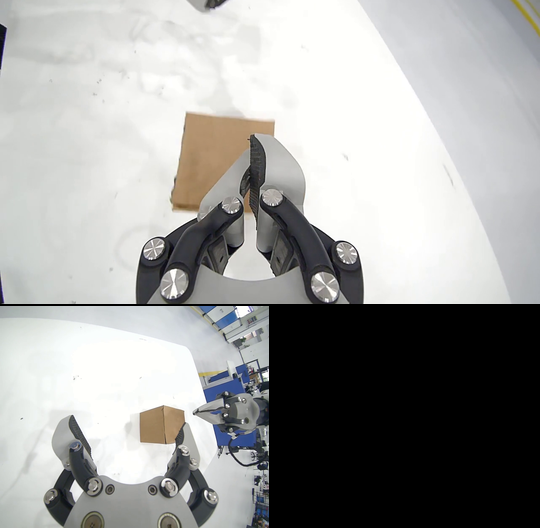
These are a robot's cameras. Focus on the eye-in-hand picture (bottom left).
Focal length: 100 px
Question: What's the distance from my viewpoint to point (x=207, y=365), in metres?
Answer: 2.66 m.

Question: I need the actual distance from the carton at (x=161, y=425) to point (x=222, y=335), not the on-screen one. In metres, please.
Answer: 8.03 m.

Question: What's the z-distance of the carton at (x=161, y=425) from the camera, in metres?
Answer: 0.21 m.

